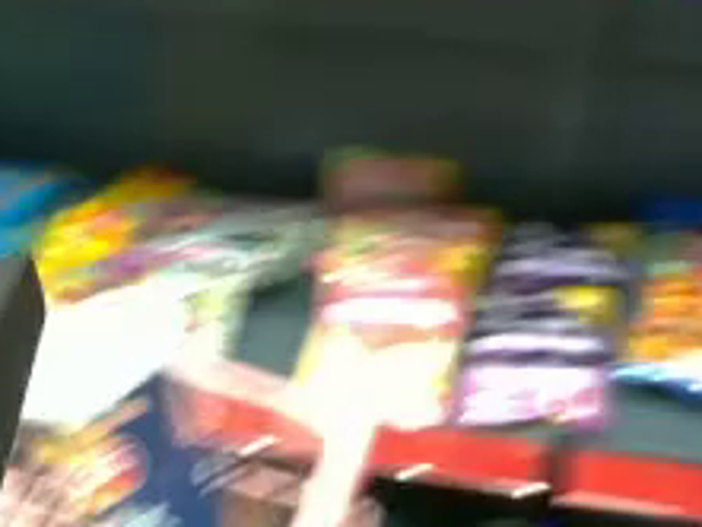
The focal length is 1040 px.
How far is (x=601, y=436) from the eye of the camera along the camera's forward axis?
2.525 ft

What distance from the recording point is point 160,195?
101.5 cm

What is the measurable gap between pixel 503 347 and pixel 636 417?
11.9 cm

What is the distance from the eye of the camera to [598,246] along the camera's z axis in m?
0.92

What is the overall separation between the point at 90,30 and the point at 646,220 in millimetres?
543

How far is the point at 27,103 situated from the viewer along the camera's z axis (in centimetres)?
105.9

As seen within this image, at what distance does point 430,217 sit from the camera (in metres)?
0.97

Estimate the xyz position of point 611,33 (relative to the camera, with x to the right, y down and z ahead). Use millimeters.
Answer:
(221, -191, 880)

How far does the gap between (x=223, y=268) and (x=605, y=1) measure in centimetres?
38.4

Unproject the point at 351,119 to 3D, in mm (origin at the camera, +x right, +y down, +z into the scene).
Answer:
(3, -134, 990)

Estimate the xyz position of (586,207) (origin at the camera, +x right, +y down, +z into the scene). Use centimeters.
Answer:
(22.8, -5.1, 99.4)

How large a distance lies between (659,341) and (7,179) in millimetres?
637

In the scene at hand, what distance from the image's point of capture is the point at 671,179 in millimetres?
954

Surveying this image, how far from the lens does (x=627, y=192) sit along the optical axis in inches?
38.33

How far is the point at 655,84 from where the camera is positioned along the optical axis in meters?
0.90

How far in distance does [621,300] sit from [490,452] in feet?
0.62

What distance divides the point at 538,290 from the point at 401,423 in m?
0.18

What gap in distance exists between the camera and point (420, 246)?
0.90 meters
